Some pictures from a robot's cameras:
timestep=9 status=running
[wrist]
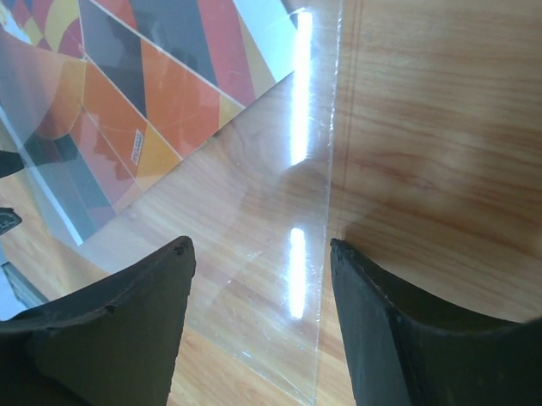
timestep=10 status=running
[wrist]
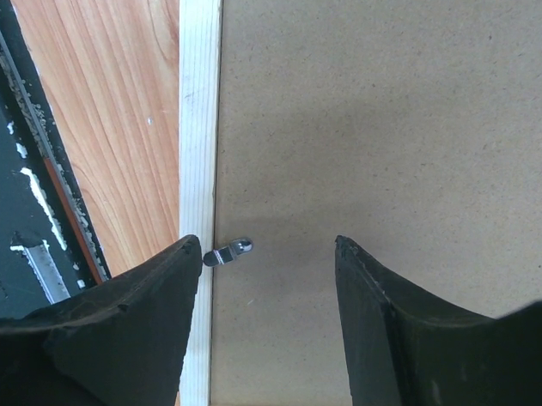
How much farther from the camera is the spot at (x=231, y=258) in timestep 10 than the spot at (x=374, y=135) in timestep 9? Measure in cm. 5.1 cm
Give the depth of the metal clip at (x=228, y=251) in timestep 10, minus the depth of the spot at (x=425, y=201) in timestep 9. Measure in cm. 5.1 cm
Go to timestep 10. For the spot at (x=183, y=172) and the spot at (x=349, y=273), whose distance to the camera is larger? The spot at (x=183, y=172)
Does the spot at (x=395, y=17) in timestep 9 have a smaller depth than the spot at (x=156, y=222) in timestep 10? Yes
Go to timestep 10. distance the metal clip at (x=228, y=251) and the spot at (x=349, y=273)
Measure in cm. 7.5 cm
